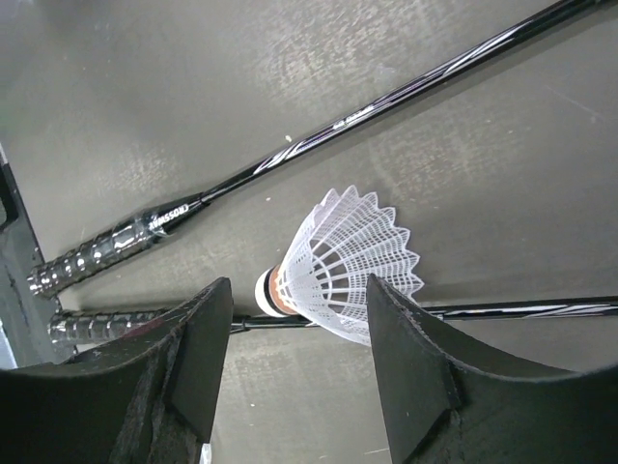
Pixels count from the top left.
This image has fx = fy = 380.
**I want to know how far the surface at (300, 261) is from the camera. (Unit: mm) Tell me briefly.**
In this image, the depth of the surface at (300, 261) is roughly 166mm.

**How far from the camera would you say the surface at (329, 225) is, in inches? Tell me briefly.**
The z-distance from the camera to the surface at (329, 225) is 6.6in.

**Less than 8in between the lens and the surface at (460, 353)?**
yep

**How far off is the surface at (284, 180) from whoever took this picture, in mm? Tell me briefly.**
In this image, the depth of the surface at (284, 180) is roughly 199mm.

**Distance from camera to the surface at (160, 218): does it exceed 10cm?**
yep

